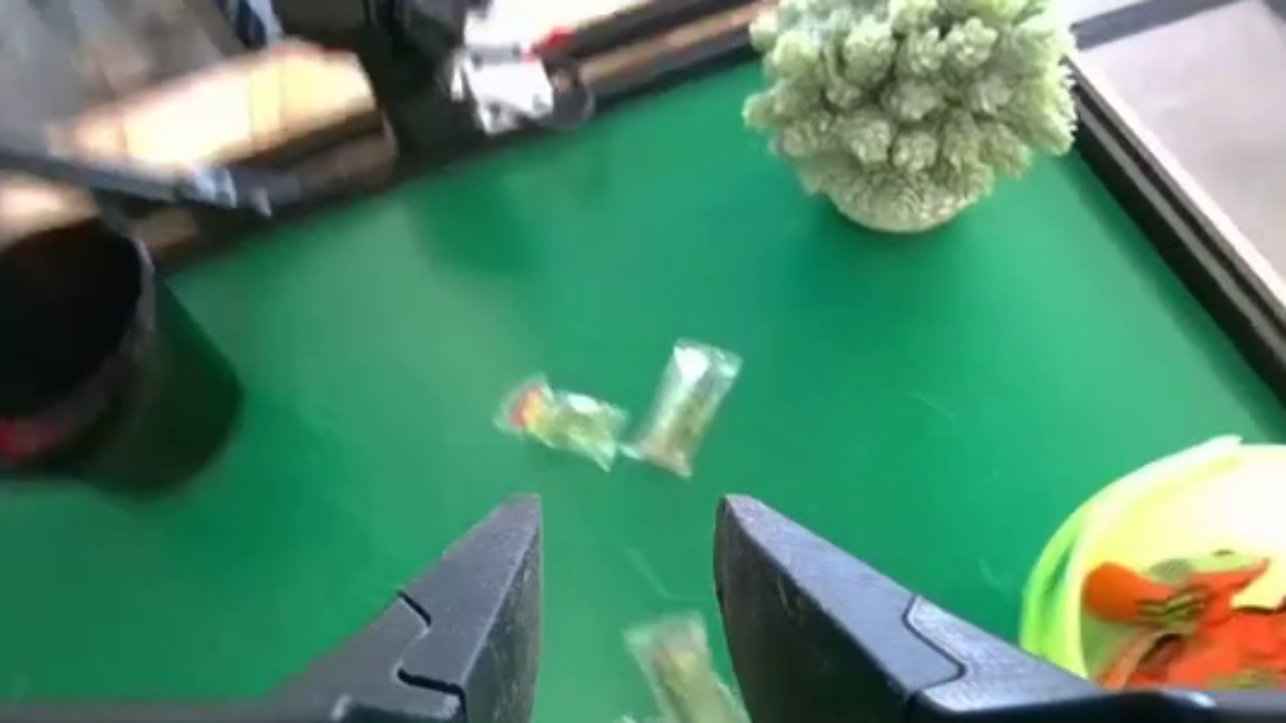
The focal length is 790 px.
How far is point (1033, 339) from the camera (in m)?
0.417
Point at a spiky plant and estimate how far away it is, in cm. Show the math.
Location: (912, 105)
Edge pixels: (748, 103), (1072, 103)
Span in the image = 1072 - 748 = 324 px
Actual span ≈ 15.3 cm
Distance = focal length * actual span / span in the image = 790 * 15.3 / 324 = 37.3 cm
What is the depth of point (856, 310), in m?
0.444
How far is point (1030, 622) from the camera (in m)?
0.279
